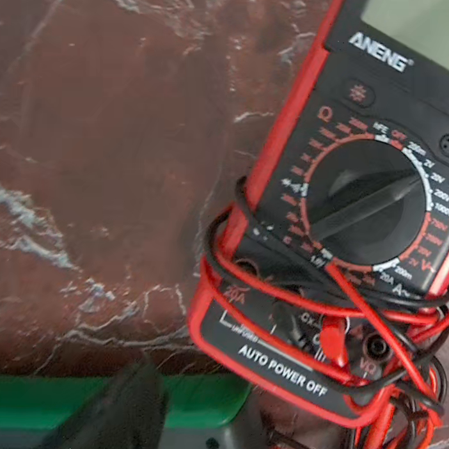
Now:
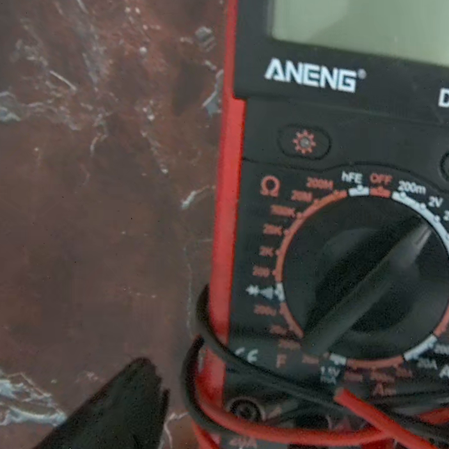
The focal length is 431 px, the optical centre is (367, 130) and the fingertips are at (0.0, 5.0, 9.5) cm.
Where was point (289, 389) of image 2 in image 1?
[287, 260]
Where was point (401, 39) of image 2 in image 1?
[439, 51]
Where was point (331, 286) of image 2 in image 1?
[341, 197]
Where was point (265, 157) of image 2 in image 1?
[328, 93]
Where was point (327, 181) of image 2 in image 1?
[363, 124]
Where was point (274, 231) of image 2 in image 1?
[316, 145]
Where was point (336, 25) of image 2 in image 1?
[402, 27]
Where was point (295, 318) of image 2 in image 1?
[308, 212]
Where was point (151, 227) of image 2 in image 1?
[205, 128]
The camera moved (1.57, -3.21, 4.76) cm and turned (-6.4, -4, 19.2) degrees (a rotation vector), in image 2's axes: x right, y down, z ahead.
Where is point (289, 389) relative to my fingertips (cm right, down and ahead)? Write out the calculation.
Same point in image 1: (287, 260)
Lens distortion: small
Corrected for the turn = (287, 260) rotated by (6.4, 4, -19.2) degrees = (357, 222)
Disparity in y = 222 − 389 = -167 px
Pixels from centre = 222 − 130 = 92 px
Depth = (focal length × move down − pixels from centre × move ahead) ÷ disparity = (431 × (-3.21) − 92 × 4.76) ÷ (-167) = (-1383.51 − 437.92) ÷ (-167) = -1821.43 ÷ (-167) = 10.9 cm
Right of the camera ≈ -2.0 cm
Down from the camera ≈ 6.1 cm
From the fingertips = (right, down, depth) − fingertips = (-2.0, 6.1, 10.9) − (0.0, 5.0, 9.5) = (-2.0, 1.1, 1.4) cm
Between the fingers? maybe
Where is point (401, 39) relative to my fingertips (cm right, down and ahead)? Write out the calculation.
Same point in image 1: (439, 51)
Lens distortion: small
Corrected for the turn = (439, 51) rotated by (6.4, 4, -19.2) degrees = (433, -26)
Disparity in y = -26 − 39 = -65 px
Pixels from centre = -26 − 130 = -156 px
Depth = (focal length × move down − pixels from centre × move ahead) ÷ disparity = (431 × (-3.21) − (-156) × 4.76) ÷ (-65) = (-1383.51 − (-742.56)) ÷ (-65) = -640.95 ÷ (-65) = 9.9 cm
Right of the camera ≈ 0.8 cm
Down from the camera ≈ -1.9 cm
From the fingertips = (right, down, depth) − fingertips = (0.8, -1.9, 9.9) − (0.0, 5.0, 9.5) = (0.8, -6.9, 0.4) cm
Between the fingers? no
